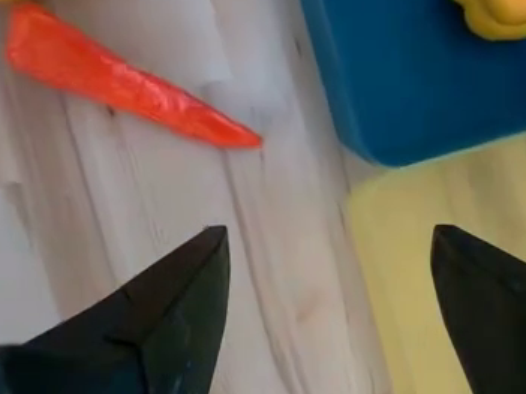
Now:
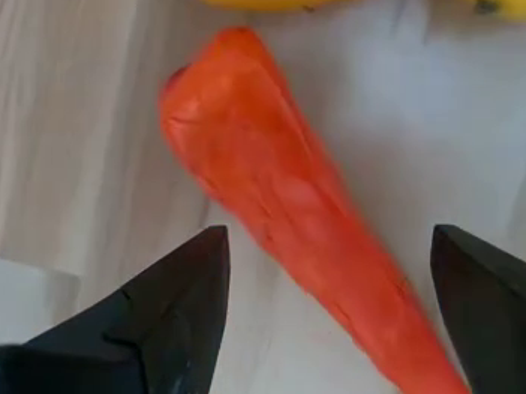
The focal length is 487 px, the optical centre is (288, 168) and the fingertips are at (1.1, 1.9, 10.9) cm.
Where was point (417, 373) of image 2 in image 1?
[213, 129]
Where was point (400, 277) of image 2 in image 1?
[167, 82]
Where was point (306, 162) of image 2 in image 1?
[86, 44]
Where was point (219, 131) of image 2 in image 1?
[33, 46]
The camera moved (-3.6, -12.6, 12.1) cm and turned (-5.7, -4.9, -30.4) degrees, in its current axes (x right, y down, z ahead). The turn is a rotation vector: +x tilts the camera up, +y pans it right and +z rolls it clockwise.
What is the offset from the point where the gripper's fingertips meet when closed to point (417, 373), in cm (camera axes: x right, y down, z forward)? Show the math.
In image 1: (213, 129)
Lens distortion: small
Without the rotation = (213, 129) rotated by (5.7, 4.9, 30.4) degrees = (295, 60)
Disparity in y = 60 - 373 = -313 px
Pixels from centre = 60 - 168 = -108 px
Depth = (focal length * move down - pixels from centre * move ahead) / disparity = (487 * (-12.6) - (-108) * 12.1) / (-313) = (-6136.2 - (-1306.8)) / (-313) = -4829.4 / (-313) = 15.4 cm
Right of the camera = (x - centre x) * depth / focal length = (417 - 288) * 15.4 / 487 = 4.1 cm
Down from the camera = (y - centre y) * depth / focal length = (373 - 168) * 15.4 / 487 = 6.5 cm
From the fingertips = (right, down, depth) - fingertips = (4.1, 6.5, 15.4) - (1.1, 1.9, 10.9) = (3.0, 4.6, 4.5) cm
Between the fingers? no
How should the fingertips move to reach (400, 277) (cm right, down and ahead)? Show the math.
In image 1: (167, 82)
Lens distortion: small
Without the rotation = (167, 82) rotated by (5.7, 4.9, 30.4) degrees = (279, -5)
Disparity in y = -5 - 277 = -282 px
Pixels from centre = -5 - 168 = -173 px
Depth = (focal length * move down - pixels from centre * move ahead) / disparity = (487 * (-12.6) - (-173) * 12.1) / (-282) = (-6136.2 - (-2093.3)) / (-282) = -4042.9 / (-282) = 14.3 cm
Right of the camera = (x - centre x) * depth / focal length = (400 - 288) * 14.3 / 487 = 3.3 cm
Down from the camera = (y - centre y) * depth / focal length = (277 - 168) * 14.3 / 487 = 3.2 cm
From the fingertips = (right, down, depth) - fingertips = (3.3, 3.2, 14.3) - (1.1, 1.9, 10.9) = (2.2, 1.3, 3.4) cm
Between the fingers? no
